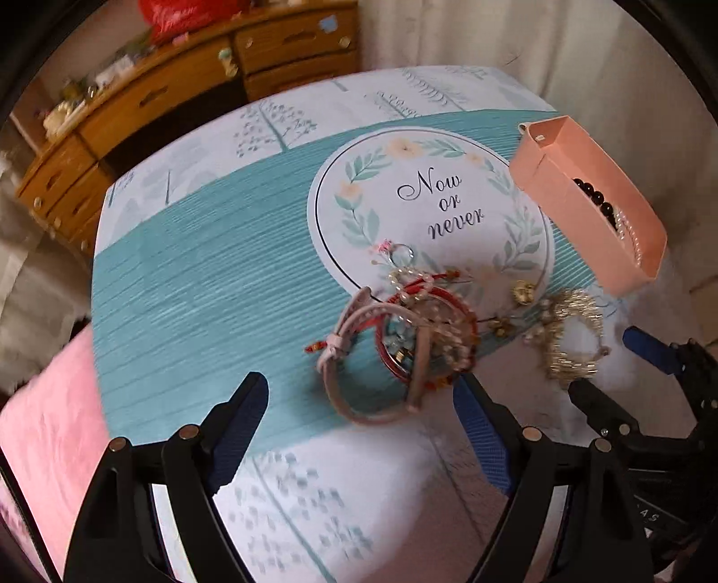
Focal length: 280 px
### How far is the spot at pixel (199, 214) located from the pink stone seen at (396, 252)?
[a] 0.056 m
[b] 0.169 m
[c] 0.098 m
b

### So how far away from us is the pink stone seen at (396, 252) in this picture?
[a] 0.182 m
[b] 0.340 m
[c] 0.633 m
a

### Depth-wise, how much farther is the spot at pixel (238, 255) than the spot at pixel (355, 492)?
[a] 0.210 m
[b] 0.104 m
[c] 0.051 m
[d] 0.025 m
c

